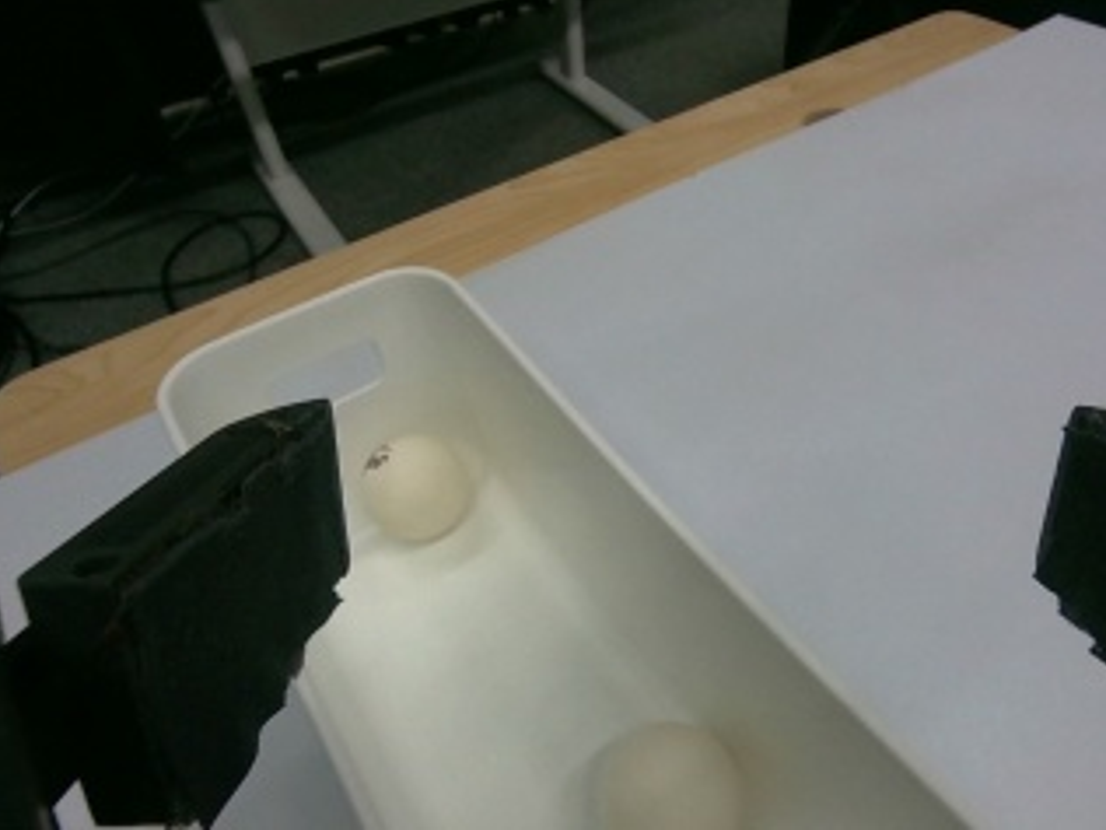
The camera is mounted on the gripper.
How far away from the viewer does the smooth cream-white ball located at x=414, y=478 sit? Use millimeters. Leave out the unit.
277
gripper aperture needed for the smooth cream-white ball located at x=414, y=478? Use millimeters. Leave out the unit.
37
